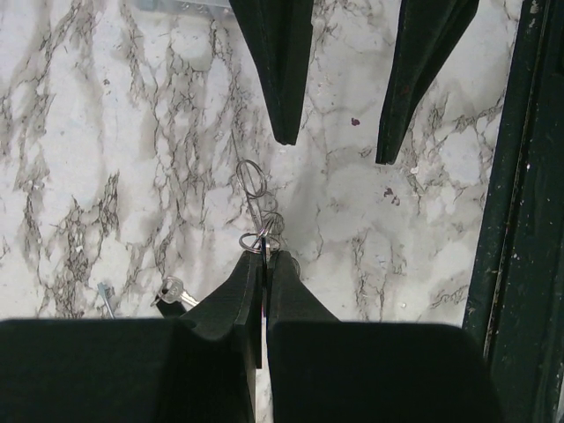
Question: Give me the range from the camera to the surface at (413, 271).
Answer: Its depth is about 335 mm.

Question: Which lies at the greater depth: the surface at (318, 315) or the surface at (467, 69)?
Answer: The surface at (467, 69) lies farther out.

Question: camera to the surface at (109, 405) distance pls
Answer: Its depth is about 29 mm.

Question: The surface at (411, 253) is how far from the camera?
Answer: Its depth is about 337 mm.

Question: What depth does the camera see the surface at (232, 88) at?
Answer: Close to 367 mm.

Question: Measure how far the surface at (413, 271) and the surface at (542, 294) are from each other.
Answer: Approximately 121 mm.

